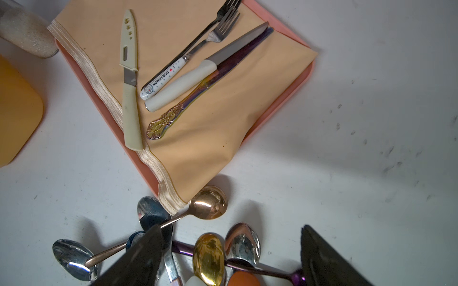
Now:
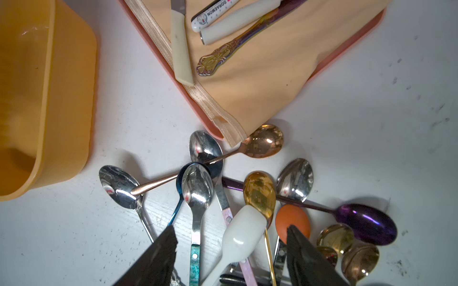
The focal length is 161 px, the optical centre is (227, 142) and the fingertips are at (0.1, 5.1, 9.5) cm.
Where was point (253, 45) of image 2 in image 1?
[197, 106]
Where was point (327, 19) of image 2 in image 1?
[261, 76]
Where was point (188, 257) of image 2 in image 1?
out of view
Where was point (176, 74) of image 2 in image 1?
[126, 142]
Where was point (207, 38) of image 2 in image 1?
[154, 104]
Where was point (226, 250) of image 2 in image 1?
out of view
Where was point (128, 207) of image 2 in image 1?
[82, 279]
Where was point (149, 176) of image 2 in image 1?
[105, 243]
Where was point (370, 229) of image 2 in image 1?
out of view
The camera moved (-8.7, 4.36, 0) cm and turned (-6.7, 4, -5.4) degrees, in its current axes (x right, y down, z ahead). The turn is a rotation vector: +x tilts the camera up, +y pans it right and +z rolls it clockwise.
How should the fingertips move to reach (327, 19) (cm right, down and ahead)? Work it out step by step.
Same point in image 1: (261, 76)
Lens distortion: small
With the camera's turn undone = (261, 76) rotated by (6.7, -4, 5.4) degrees = (258, 57)
Parallax in x = 258 - 327 = -69 px
Pixels from centre = 258 - 227 = 31 px
Depth = (focal length * move right - pixels from centre * move ahead) / parallax = (161 * (-8.7) - 31 * 0) / (-69) = (-1400.7 - 0) / (-69) = -1400.7 / (-69) = 20.3 cm
Right of the camera: about 12.7 cm
Down from the camera: about -14.5 cm
Offset = (right, down, depth) - fingertips = (12.7, -14.5, 20.3) - (0.1, 5.1, 9.5) = (12.6, -19.6, 10.8) cm
Is that point where the fingertips would close? no
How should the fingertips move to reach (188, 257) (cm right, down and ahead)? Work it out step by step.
Same point in image 1: out of view, so can't triangulate
Depth: about 21.5 cm
Right of the camera: about -5.2 cm
Down from the camera: about 14.4 cm
Offset = (right, down, depth) - fingertips = (-5.2, 14.4, 21.5) - (0.1, 5.1, 9.5) = (-5.3, 9.3, 12.0) cm
Is that point where the fingertips would close? no
